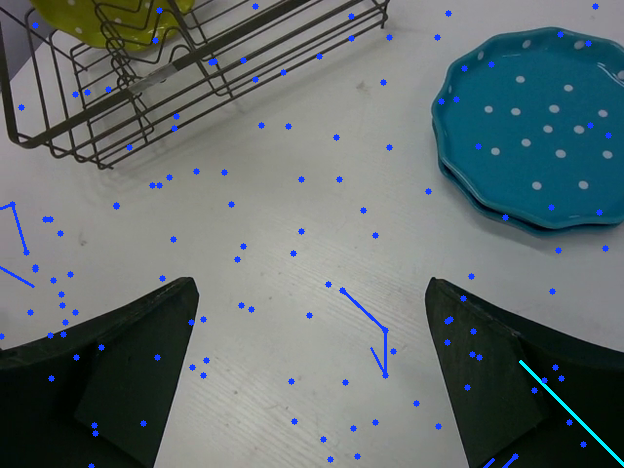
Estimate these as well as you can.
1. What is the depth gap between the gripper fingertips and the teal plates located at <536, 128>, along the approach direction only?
around 207 mm
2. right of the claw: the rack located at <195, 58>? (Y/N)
N
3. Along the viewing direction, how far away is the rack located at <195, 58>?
around 327 mm
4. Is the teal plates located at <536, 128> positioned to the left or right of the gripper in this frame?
right
